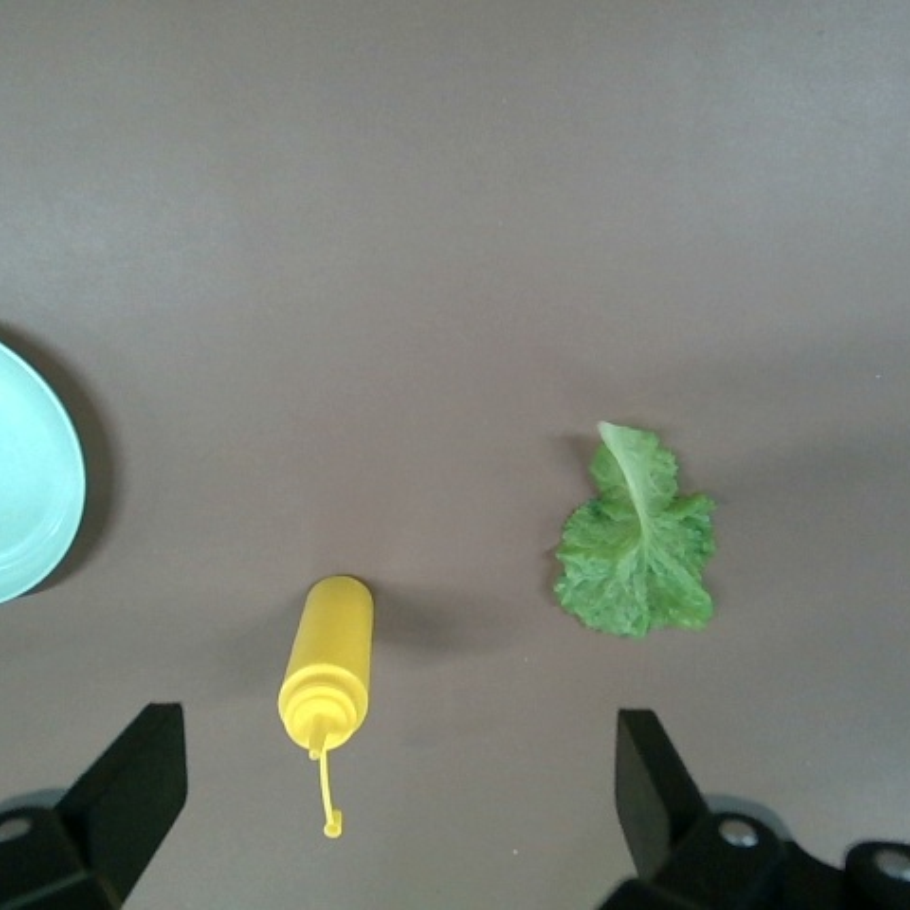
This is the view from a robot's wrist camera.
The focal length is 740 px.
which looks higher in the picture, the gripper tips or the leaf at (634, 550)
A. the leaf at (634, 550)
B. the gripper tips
A.

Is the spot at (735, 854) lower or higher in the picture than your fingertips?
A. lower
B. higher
A.

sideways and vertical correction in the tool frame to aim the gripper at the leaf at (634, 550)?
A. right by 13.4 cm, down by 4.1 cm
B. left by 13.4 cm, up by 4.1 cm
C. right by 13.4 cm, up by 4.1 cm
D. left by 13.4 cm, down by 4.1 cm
A.

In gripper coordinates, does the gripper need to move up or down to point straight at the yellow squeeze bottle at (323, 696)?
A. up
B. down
B.

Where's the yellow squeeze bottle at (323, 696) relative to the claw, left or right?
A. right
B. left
B.

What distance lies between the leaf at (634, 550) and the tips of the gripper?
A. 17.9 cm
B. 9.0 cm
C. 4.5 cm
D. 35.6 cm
D.

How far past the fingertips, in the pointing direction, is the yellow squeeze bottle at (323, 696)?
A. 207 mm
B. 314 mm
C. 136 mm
A.

